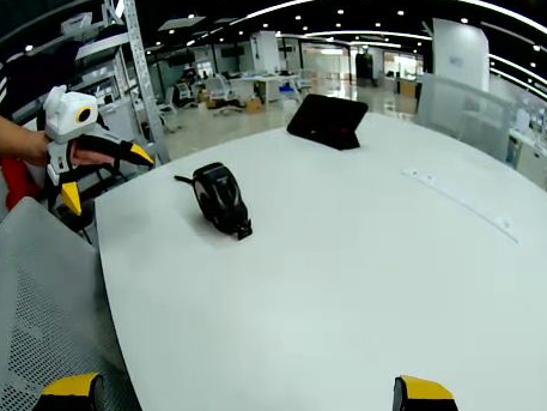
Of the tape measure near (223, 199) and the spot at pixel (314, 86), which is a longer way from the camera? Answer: Looks like the spot at pixel (314, 86).
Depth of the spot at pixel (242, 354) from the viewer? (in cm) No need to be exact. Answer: The spot at pixel (242, 354) sits about 19 centimetres away.
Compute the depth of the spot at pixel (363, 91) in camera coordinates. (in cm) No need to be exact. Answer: About 484 centimetres from the camera.
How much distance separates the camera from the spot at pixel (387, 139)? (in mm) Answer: It's roughly 674 millimetres from the lens.
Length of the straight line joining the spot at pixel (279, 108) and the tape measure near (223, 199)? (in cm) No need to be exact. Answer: Straight line: 445 centimetres.
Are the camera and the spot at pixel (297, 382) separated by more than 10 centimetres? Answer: yes
